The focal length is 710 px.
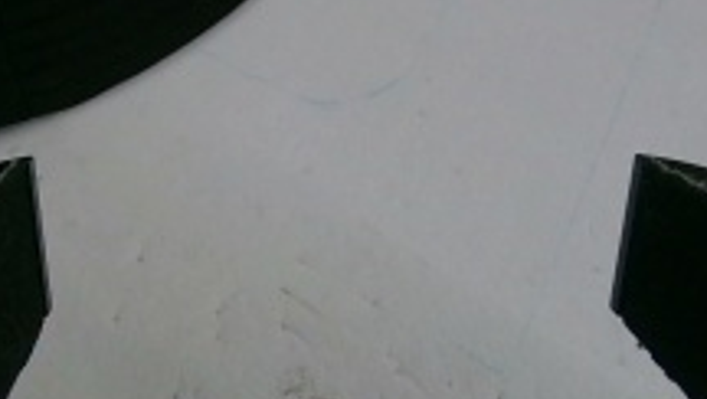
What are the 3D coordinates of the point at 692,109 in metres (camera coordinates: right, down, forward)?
(0.121, -0.033, 0.275)

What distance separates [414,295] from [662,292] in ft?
0.394

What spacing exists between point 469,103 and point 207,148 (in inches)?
3.72

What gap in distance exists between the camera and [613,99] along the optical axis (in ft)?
0.888

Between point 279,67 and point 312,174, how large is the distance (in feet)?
0.152

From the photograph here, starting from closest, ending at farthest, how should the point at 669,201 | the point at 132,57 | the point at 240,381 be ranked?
the point at 669,201
the point at 240,381
the point at 132,57

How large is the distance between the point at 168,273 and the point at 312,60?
0.097 meters

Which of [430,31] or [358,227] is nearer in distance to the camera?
[358,227]

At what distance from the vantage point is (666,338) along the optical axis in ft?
0.320

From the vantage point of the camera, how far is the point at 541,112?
0.857ft

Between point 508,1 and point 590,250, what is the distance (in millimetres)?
110

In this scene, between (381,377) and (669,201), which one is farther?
(381,377)

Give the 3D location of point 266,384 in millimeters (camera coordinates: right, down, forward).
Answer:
(-24, 49, 192)

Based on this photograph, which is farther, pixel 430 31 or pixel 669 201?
pixel 430 31

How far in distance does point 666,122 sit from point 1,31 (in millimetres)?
230

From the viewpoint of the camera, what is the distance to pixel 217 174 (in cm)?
22.3

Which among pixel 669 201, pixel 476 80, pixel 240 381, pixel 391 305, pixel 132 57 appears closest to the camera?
pixel 669 201

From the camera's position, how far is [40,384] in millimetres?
179

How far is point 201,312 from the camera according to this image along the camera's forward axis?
19.9cm

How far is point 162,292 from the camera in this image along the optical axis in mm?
199

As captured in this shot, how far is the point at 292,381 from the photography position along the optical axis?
194 mm

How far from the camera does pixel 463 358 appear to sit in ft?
0.679

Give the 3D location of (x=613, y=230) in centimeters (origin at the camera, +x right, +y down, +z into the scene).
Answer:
(8.1, 0.9, 24.0)
